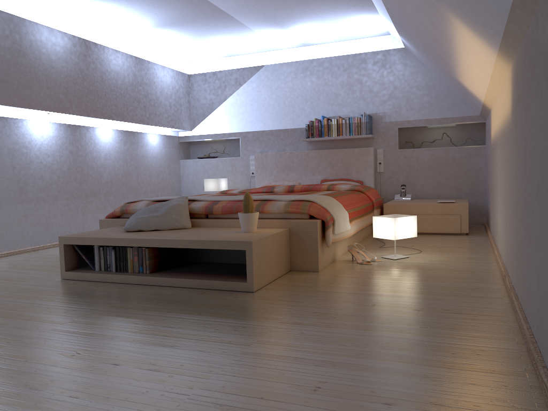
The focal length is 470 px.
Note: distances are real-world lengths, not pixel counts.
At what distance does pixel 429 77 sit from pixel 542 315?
15.5 ft

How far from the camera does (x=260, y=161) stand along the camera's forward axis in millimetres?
6591

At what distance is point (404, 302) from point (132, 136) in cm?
467

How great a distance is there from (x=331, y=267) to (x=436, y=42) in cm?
200

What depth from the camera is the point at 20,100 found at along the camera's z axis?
4.35 metres

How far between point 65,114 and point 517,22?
4286 millimetres

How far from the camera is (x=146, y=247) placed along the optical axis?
10.4ft

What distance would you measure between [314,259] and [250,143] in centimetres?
370

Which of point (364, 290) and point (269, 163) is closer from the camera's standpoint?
point (364, 290)

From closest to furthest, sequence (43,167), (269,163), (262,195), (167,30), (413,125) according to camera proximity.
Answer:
(262,195), (43,167), (167,30), (413,125), (269,163)

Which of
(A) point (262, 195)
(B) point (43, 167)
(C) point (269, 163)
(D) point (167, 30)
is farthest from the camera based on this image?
(C) point (269, 163)

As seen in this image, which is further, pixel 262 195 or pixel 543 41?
pixel 262 195

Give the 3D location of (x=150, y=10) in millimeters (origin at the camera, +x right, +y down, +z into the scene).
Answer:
(-1249, -1969, 4804)

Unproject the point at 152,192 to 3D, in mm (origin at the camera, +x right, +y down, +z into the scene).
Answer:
(-1679, -173, 6544)

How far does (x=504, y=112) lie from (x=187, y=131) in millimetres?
4923

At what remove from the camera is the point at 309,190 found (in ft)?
17.3

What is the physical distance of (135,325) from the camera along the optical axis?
224 cm

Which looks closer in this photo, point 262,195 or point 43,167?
point 262,195

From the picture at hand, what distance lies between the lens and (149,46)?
609 centimetres

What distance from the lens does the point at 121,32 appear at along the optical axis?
5474 millimetres

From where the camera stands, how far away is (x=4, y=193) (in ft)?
14.6

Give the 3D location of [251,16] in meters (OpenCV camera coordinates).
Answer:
(-0.24, -2.02, 5.06)

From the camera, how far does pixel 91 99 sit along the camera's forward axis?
5.18m
